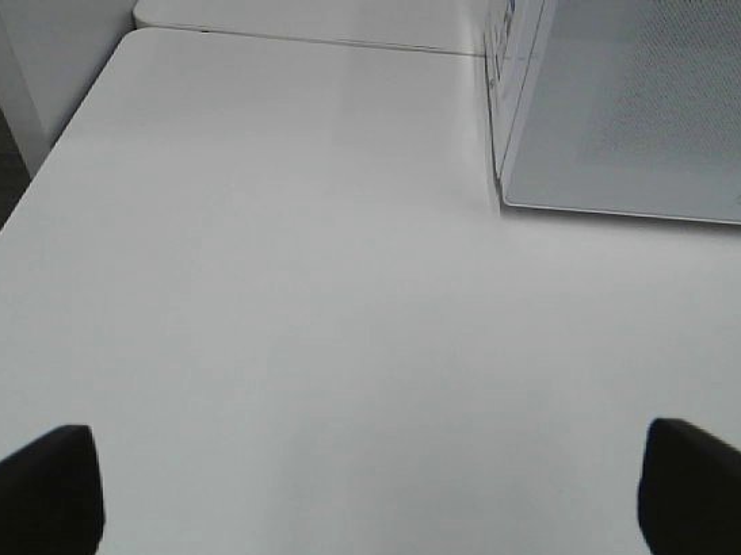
The distance from the fingertips to the microwave @ [661, 110] is 40 cm.
